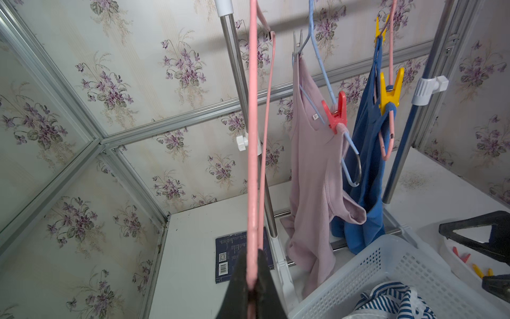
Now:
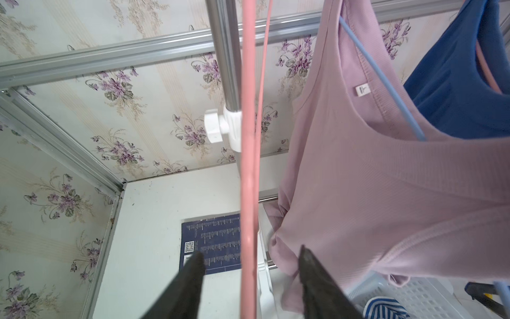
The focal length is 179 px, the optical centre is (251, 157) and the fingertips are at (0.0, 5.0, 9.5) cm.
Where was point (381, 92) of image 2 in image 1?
[322, 115]
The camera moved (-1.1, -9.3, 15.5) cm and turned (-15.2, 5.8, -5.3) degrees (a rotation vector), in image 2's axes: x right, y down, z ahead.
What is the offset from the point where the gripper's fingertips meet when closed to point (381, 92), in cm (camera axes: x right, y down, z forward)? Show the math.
In image 1: (322, 115)
Lens distortion: small
Corrected for the turn = (322, 115) rotated by (15.2, -5.8, 5.3) degrees = (314, 70)
Disparity in x = 314 - 381 = -67 px
Pixels from centre = 314 - 251 = 63 px
Depth = (focal length * move right - pixels from centre * move ahead) / disparity = (179 * (-1.1) - 63 * 15.5) / (-67) = (-196.9 - 976.5) / (-67) = -1173.4 / (-67) = 17.5 cm
Right of the camera ~ 12.7 cm
Down from the camera ~ -6.0 cm
Offset = (right, down, depth) - fingertips = (12.7, -6.0, 17.5) - (0.0, 5.0, 9.5) = (12.7, -11.0, 8.0) cm
Between the fingers? no
